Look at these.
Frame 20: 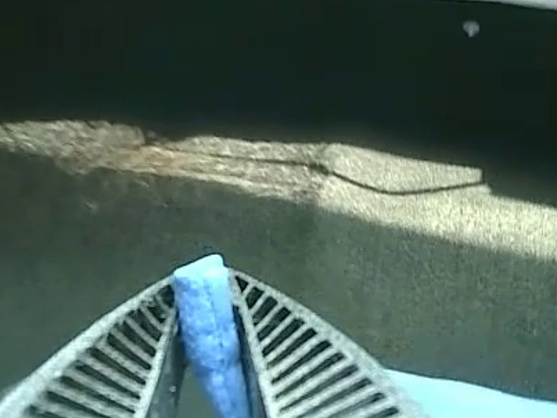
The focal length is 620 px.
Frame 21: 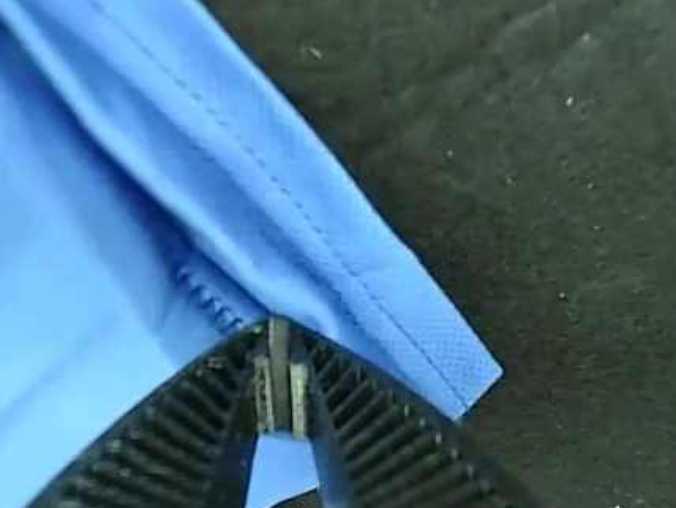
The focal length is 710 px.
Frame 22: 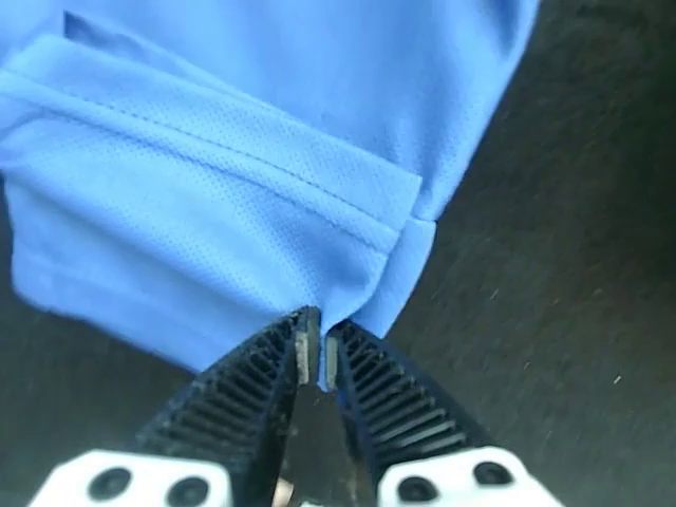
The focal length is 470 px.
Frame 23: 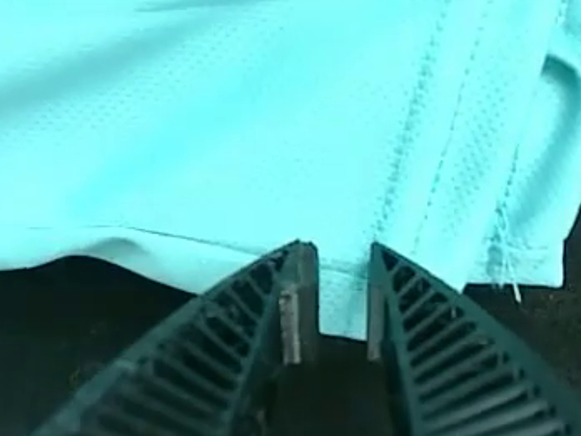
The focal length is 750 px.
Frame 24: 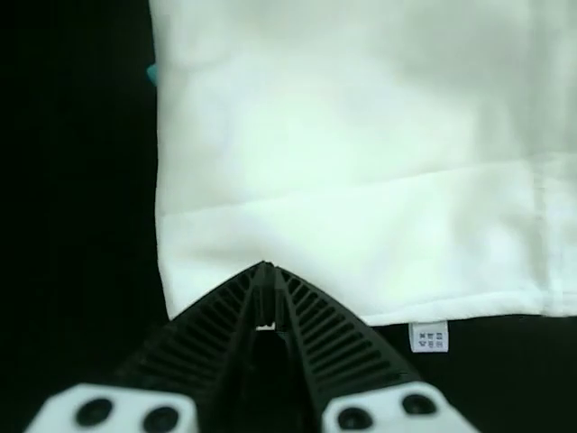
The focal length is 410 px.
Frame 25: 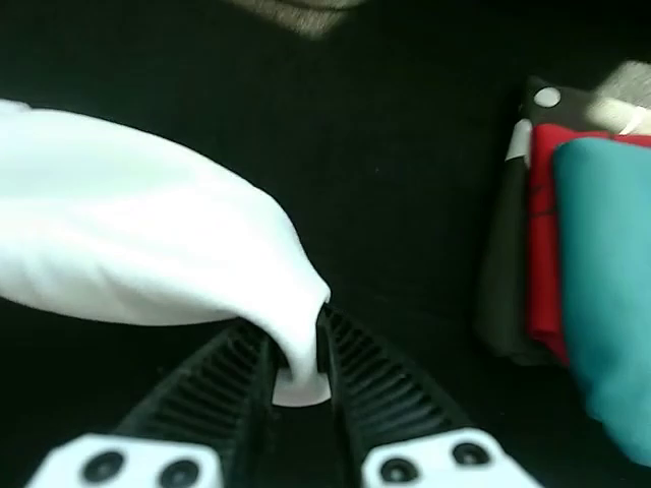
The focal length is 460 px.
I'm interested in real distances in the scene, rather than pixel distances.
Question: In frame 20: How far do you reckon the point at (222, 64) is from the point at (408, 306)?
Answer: It comes to 184mm.

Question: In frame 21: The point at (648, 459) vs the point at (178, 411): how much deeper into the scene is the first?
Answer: Approximately 100mm.

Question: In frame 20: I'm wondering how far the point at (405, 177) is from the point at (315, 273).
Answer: The distance is about 77mm.

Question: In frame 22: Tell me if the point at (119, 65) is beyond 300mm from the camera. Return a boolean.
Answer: False

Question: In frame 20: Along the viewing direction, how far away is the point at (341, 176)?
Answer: The point at (341, 176) sits about 365mm away.

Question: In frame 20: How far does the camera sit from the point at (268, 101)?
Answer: That's 373mm.

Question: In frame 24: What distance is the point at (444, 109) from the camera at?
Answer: Its depth is about 182mm.

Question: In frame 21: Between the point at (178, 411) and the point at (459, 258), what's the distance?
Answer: The distance is about 90mm.

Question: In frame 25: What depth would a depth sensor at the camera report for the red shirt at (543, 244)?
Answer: Around 210mm.

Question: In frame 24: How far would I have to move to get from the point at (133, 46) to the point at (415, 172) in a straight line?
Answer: Estimated: 155mm.

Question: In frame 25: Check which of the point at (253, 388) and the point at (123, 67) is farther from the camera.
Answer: Looks like the point at (123, 67).

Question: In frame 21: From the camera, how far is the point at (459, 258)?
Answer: 175mm from the camera.

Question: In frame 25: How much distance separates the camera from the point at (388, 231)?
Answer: 245mm from the camera.

